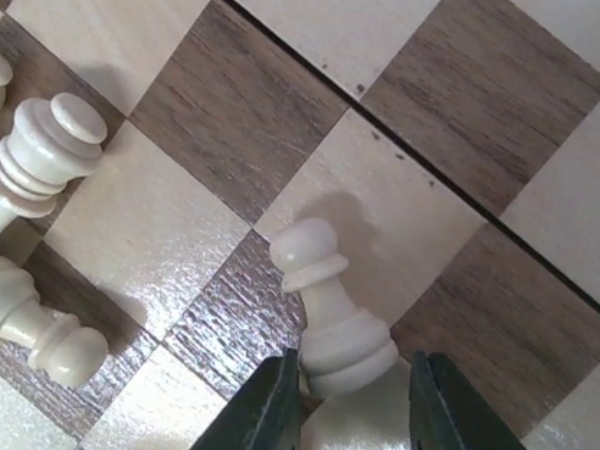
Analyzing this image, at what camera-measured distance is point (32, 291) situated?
0.107 meters

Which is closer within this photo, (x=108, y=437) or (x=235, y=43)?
(x=235, y=43)

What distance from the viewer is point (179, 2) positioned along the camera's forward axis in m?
0.098

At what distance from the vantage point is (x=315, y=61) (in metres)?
0.095

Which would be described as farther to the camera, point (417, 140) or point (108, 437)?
point (108, 437)

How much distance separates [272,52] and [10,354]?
81mm

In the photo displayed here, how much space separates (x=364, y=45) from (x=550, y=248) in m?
0.046

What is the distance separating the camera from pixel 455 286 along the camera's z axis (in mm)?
97

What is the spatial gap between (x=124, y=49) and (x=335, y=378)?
0.068 m

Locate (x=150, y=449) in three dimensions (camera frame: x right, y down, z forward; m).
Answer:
(-0.029, 0.044, 0.116)

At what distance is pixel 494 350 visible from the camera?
0.098m

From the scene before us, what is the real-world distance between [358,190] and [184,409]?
0.055 meters

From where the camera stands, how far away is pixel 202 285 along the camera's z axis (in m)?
0.107

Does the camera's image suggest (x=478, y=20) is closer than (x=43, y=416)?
Yes

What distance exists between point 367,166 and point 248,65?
0.027 metres

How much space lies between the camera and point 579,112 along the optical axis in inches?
3.45

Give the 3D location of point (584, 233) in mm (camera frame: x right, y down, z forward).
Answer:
(47, 2, 91)

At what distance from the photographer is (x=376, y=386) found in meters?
0.104

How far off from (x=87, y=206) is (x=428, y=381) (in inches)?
2.75

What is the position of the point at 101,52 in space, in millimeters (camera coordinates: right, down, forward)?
(-36, -31, 102)

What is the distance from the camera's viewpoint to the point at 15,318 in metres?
0.104
